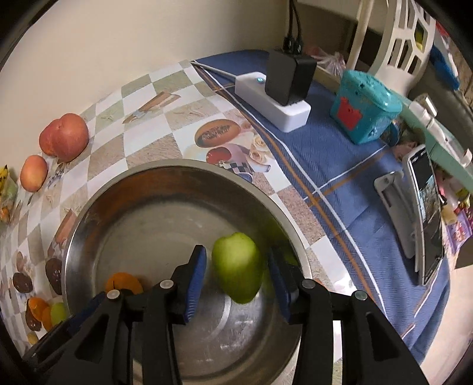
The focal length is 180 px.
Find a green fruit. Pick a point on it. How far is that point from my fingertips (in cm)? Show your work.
Where the fingertips would meet: pixel (237, 253), depth ≈ 12.9 cm
Green fruit: pixel (237, 259), depth ≈ 11.5 cm
Forward = object depth − fingertip depth = 11.5 − 12.9 = -1.4 cm
Right of the fingertips ≈ 0.0 cm
Down from the fingertips ≈ 0.0 cm
Straight-line distance = √(forward² + right² + down²) = √((-1.4)² + 0.0² + 0.0²) = 1.4 cm
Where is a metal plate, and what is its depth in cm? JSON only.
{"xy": [142, 226], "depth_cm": 16.4}
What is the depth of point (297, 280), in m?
0.08
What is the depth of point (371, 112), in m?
0.15
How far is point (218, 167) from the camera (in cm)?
15.2
